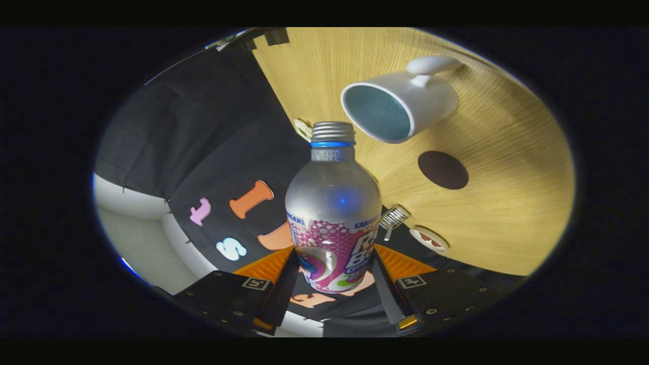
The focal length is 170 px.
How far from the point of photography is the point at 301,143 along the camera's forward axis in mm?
654

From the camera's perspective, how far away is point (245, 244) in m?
0.64

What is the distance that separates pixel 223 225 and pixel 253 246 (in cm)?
17.6

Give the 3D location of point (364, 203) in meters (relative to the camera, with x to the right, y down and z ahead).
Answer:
(0.020, 0.009, 0.090)

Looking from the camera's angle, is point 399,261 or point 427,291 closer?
point 427,291

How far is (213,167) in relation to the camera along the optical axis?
61.8 cm

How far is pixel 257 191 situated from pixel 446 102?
682 mm

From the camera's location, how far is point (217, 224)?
63.6 centimetres

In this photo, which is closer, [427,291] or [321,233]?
[427,291]

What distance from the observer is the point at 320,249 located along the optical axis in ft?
0.32

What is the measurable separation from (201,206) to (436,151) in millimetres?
893

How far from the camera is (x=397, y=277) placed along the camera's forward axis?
8.0 centimetres

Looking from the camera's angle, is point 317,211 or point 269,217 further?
point 269,217

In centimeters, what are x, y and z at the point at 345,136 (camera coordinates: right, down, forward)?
(1.0, -3.6, 9.3)

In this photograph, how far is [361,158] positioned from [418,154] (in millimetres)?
180

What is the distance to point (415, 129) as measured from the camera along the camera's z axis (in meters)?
0.09

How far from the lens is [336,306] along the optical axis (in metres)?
0.65

